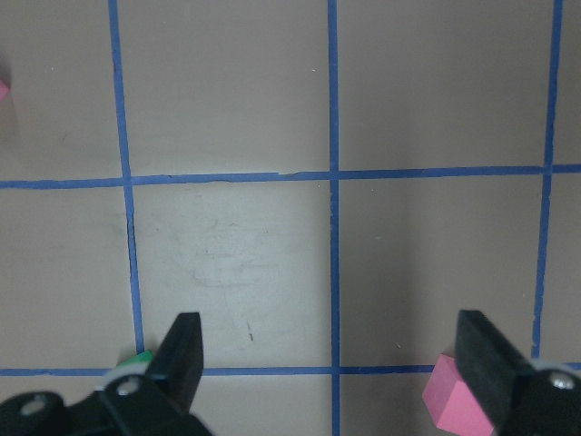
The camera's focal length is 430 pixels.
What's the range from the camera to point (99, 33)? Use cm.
46.2 cm from the camera.
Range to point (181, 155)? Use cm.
48.0 cm, roughly.
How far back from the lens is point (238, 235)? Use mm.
I'd say 492 mm.
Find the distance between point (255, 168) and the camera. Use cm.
48.0 cm, roughly.
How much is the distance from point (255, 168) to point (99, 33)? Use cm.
My estimate is 22.4 cm.
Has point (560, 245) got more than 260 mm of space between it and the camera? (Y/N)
Y
